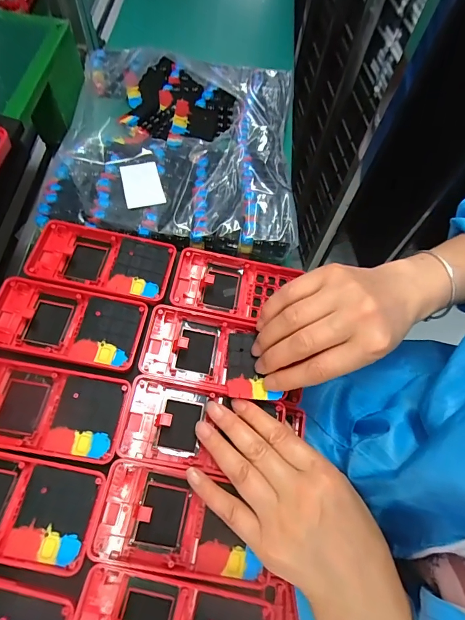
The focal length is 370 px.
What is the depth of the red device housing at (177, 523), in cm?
25.7
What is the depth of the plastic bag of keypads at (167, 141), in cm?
46.6
